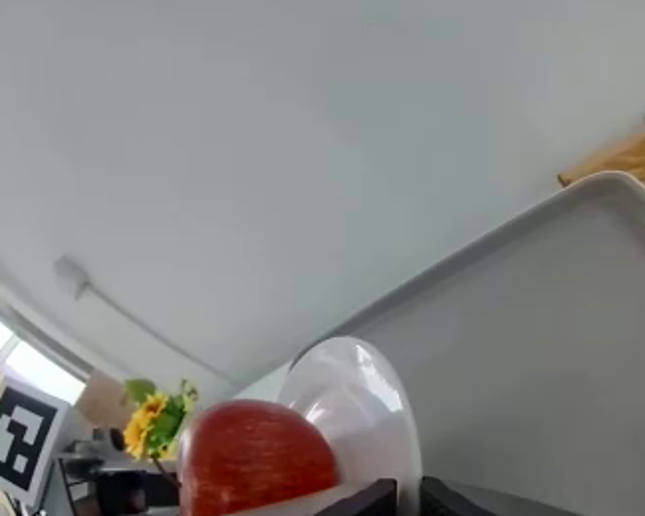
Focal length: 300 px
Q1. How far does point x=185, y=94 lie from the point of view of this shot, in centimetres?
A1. 42.2 centimetres.

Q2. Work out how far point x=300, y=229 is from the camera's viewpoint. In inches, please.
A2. Depth: 19.7 inches.

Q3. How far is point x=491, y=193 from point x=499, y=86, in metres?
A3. The distance is about 0.144 metres.

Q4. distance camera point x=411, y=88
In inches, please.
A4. It's roughly 13.9 inches from the lens.

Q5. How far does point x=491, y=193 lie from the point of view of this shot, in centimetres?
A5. Looks like 39.0 centimetres.

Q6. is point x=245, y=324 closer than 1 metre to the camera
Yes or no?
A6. Yes.

